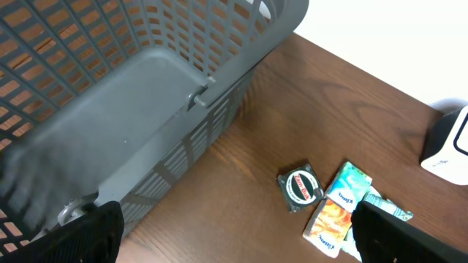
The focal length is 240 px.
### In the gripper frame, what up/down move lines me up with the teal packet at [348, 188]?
7.5in down

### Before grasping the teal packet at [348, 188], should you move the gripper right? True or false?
True

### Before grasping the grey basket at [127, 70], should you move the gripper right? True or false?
False

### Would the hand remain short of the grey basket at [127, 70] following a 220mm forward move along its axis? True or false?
True

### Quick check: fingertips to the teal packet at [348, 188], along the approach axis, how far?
9.7in

